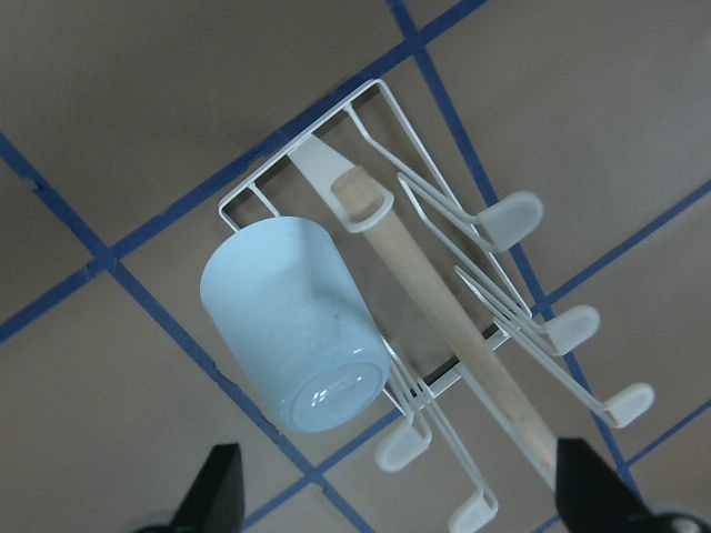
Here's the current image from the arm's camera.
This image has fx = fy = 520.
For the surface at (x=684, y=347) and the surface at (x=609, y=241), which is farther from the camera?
the surface at (x=684, y=347)
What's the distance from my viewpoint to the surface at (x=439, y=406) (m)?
about 0.441 m
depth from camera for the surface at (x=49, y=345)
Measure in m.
about 0.338 m
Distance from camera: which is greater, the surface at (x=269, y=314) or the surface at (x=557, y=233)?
the surface at (x=557, y=233)
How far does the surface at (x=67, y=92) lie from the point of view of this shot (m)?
about 0.292 m
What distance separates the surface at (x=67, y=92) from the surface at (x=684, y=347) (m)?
about 0.555 m
